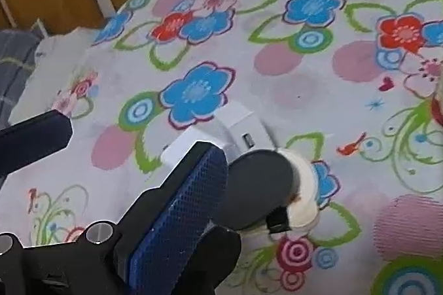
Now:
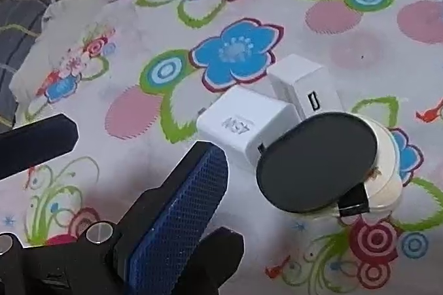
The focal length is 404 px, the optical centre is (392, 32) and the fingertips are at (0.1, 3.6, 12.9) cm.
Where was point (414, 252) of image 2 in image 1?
[325, 264]
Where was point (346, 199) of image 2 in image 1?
[271, 219]
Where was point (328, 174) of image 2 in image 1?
[258, 198]
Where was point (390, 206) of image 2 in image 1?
[308, 226]
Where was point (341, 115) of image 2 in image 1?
[270, 152]
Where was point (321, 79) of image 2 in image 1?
[254, 122]
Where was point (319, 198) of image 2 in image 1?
[249, 218]
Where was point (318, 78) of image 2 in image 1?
[251, 121]
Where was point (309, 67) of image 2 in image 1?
[243, 113]
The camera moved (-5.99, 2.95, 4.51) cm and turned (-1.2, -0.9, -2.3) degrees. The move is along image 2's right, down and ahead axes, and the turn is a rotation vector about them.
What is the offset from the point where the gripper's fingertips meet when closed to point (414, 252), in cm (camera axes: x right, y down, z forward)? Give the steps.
In image 1: (325, 264)
Lens distortion: too large to triangulate
Depth by eye ≈ 19.8 cm
Right of the camera ≈ 1.2 cm
Down from the camera ≈ 12.1 cm
Offset = (right, down, depth) - fingertips = (1.2, 12.1, 19.8) - (0.1, 3.6, 12.9) = (1.1, 8.5, 6.9) cm
Is that point where the fingertips would close? no
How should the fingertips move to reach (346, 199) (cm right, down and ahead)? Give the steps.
In image 1: (271, 219)
Lens distortion: too large to triangulate
Depth by eye ≈ 21.3 cm
Right of the camera ≈ -2.6 cm
Down from the camera ≈ 9.5 cm
Offset = (right, down, depth) - fingertips = (-2.6, 9.5, 21.3) - (0.1, 3.6, 12.9) = (-2.7, 5.9, 8.4) cm
Is that point where the fingertips would close? no
